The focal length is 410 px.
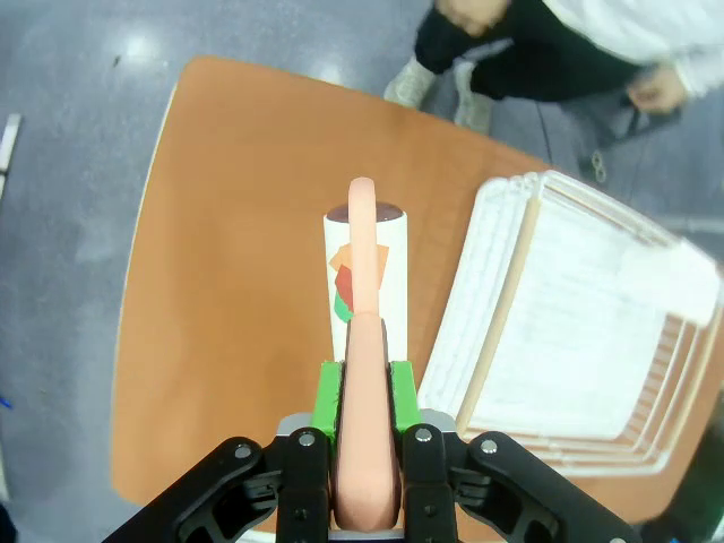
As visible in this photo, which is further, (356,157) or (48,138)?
(48,138)

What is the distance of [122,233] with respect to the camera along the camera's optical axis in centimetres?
117.3

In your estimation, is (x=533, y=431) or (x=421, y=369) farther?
(x=533, y=431)

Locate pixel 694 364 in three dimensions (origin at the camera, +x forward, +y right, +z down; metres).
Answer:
(0.636, 0.690, 0.180)

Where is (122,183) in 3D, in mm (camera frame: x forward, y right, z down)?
(1150, -773, -306)

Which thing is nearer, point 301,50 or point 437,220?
point 437,220

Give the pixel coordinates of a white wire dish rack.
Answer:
(577, 328)

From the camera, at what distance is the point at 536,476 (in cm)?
8.7

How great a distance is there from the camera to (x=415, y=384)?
20.15 inches

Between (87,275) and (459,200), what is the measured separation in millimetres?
1243

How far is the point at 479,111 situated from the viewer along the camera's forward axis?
1189mm

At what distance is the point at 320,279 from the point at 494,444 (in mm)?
380

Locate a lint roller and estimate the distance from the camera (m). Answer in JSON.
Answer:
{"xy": [364, 278], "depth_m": 0.168}

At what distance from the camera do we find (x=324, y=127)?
44.5 centimetres

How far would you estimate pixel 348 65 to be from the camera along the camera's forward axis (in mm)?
1216

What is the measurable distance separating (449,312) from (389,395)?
15.21 inches

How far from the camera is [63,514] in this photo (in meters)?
1.24

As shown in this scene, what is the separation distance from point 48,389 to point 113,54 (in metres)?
1.23

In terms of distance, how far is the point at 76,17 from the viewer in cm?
100.8
